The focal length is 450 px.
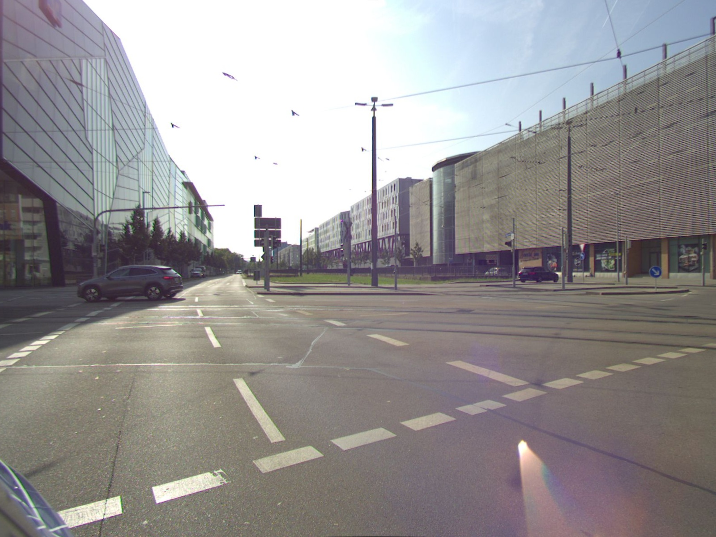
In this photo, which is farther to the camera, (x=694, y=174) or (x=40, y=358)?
(x=694, y=174)

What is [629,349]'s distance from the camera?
6904 mm

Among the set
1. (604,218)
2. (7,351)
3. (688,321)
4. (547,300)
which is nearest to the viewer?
(7,351)

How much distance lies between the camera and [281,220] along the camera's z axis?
3452 cm

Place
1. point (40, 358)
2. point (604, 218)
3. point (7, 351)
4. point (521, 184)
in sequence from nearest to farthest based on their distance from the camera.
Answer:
point (40, 358)
point (7, 351)
point (604, 218)
point (521, 184)

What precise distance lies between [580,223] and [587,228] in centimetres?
133

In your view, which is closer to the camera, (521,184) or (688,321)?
(688,321)

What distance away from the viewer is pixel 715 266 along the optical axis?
42474 mm

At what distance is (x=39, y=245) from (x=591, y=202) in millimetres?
62001

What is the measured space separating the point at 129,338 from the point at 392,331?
5420mm

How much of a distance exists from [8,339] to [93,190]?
38.4 metres

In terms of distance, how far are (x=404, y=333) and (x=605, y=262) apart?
55913 mm

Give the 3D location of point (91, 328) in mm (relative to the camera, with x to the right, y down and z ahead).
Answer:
(-6503, 1423, 11233)

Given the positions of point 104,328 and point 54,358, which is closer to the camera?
point 54,358

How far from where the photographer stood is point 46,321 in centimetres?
1317

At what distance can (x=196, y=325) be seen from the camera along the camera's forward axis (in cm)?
1147

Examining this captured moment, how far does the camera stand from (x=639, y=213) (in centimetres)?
5057

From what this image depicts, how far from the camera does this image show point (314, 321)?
466 inches

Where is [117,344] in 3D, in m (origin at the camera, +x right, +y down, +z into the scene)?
(-4.60, 1.41, 8.76)

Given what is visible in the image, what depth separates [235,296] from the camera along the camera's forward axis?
22.7 metres

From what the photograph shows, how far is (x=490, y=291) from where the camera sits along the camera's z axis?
2558 cm

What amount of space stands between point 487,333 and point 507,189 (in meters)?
74.8

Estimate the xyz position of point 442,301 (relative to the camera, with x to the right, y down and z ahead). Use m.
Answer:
(3.56, 1.35, 18.60)
